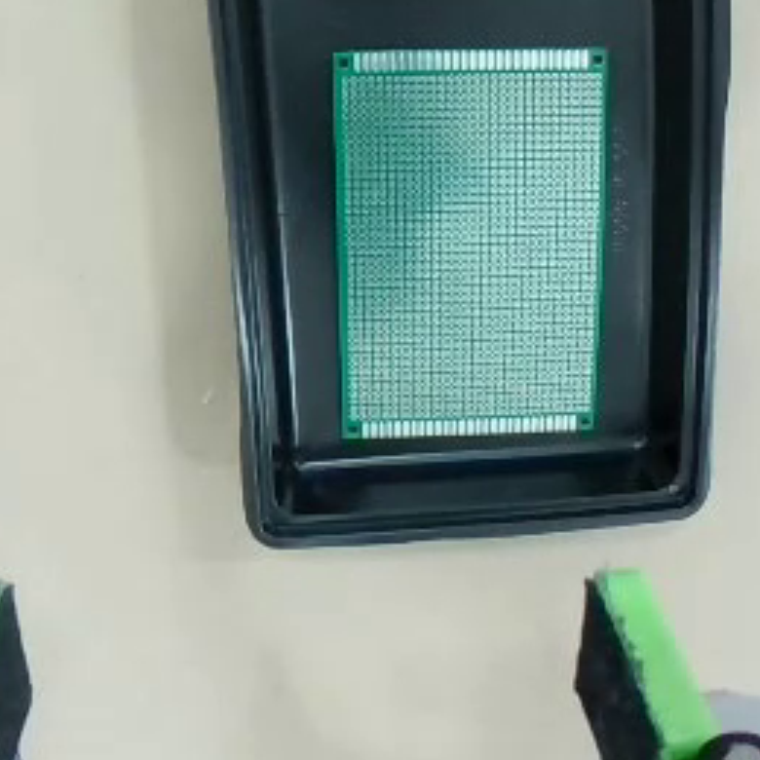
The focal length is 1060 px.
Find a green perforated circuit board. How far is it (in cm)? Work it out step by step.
Pixel: (466, 147)
Edge pixels: (470, 51), (470, 434)
Size in pixels = 434 − 51 = 383 px
Real size ≈ 11.8 cm
Depth = focal length × real size ÷ size in pixels = 1060 × 11.8 ÷ 383 = 32.7 cm
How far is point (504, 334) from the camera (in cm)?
31.7
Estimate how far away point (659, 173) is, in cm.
29.8
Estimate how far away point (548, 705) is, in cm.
36.2
